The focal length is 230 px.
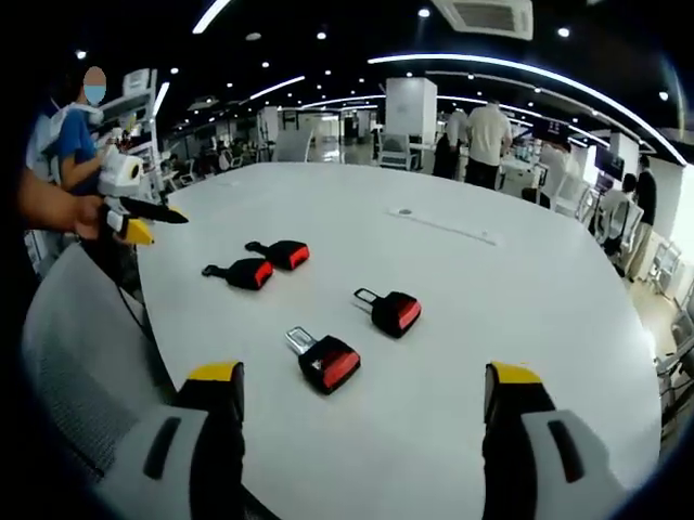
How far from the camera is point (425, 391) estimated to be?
0.201m

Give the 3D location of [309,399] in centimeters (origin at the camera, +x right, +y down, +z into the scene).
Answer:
(-4.5, 13.4, 19.6)

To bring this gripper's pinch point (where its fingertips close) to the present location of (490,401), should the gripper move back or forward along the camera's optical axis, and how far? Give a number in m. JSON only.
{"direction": "back", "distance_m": 0.054}

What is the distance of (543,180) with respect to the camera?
1.865 m

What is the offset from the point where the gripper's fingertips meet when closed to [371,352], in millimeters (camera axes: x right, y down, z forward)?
(14, 37, 120)

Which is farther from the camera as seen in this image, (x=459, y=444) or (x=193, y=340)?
(x=193, y=340)

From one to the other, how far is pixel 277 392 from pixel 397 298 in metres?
0.178

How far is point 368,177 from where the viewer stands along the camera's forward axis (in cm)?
100.4

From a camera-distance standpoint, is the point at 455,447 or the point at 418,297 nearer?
the point at 455,447

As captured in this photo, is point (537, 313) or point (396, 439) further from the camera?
point (537, 313)

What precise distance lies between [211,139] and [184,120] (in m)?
1.215

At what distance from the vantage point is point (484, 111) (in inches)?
73.90

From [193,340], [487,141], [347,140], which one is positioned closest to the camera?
[193,340]

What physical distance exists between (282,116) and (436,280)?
723.8 cm

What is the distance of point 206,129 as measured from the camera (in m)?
4.790

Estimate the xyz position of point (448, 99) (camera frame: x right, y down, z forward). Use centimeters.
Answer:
(264.5, -471.5, 482.9)

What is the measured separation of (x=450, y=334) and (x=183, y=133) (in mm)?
7667

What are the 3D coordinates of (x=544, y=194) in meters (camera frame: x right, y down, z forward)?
(2.116, -0.788, 1.805)

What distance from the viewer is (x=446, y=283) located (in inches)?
13.71

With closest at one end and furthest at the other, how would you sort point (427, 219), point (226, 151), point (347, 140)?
1. point (427, 219)
2. point (226, 151)
3. point (347, 140)

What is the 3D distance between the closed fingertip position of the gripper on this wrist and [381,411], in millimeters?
101

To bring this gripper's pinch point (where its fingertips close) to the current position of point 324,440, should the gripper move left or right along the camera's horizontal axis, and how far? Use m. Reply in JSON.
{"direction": "left", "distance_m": 0.031}

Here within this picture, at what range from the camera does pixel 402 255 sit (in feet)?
1.377

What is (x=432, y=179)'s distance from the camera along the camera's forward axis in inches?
39.58

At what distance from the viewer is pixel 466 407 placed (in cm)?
17.8

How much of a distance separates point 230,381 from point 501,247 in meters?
0.548

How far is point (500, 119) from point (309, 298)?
9.374 feet
